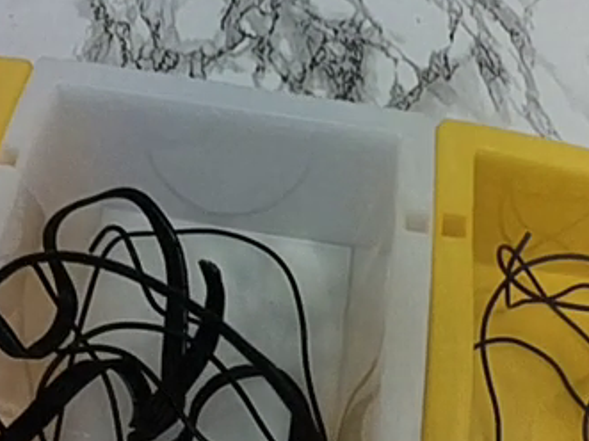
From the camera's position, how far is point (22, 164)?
0.154 m

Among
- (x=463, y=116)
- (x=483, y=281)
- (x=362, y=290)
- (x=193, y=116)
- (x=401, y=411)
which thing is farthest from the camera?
(x=463, y=116)

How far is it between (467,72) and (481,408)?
157mm

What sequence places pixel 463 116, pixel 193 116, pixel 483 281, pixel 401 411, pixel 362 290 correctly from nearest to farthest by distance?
pixel 401 411 → pixel 193 116 → pixel 362 290 → pixel 483 281 → pixel 463 116

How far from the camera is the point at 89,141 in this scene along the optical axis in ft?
0.591

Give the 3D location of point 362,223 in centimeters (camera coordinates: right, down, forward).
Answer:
(2.2, 0.1, 20.0)

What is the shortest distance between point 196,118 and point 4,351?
3.23 inches

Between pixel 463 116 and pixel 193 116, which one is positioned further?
pixel 463 116

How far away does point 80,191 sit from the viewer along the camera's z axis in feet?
0.621

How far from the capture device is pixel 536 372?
0.217 meters

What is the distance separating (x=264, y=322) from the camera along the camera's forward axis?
219 mm

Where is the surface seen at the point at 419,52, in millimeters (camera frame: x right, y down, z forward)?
(60, -81, 283)

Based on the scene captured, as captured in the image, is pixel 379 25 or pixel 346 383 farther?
pixel 379 25

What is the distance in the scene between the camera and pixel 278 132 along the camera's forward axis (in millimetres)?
171

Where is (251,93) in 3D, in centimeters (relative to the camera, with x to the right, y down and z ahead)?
(-1.2, -3.6, 17.0)

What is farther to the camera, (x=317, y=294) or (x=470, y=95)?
(x=470, y=95)

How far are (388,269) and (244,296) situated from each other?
0.083 m

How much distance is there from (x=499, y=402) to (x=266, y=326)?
0.090 m

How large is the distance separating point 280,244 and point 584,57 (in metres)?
0.195

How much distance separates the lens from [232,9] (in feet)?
0.936

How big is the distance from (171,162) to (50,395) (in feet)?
0.262

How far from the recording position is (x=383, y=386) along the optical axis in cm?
13.9

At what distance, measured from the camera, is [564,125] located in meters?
0.272
